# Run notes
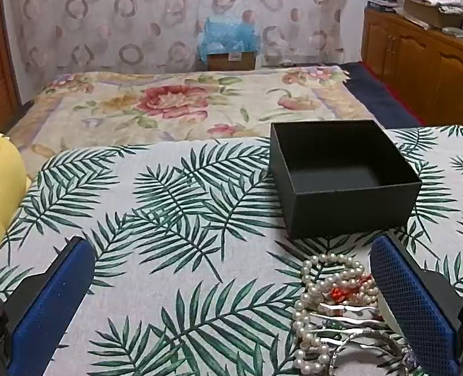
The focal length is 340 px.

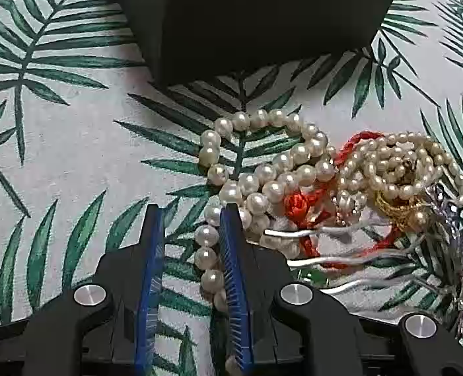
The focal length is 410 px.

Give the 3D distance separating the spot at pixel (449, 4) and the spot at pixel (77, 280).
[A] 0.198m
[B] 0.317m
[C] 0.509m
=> B
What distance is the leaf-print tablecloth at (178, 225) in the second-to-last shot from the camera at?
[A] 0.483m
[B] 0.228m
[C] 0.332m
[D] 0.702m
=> C
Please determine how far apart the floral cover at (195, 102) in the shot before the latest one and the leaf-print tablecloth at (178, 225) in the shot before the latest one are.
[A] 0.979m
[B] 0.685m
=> A
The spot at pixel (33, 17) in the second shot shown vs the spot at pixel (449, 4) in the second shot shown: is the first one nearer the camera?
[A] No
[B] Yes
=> B
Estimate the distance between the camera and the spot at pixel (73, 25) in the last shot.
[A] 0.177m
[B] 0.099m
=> A
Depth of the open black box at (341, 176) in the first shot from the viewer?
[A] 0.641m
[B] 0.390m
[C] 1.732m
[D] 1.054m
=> B
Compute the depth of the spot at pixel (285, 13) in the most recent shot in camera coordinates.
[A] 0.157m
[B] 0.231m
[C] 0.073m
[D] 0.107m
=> A
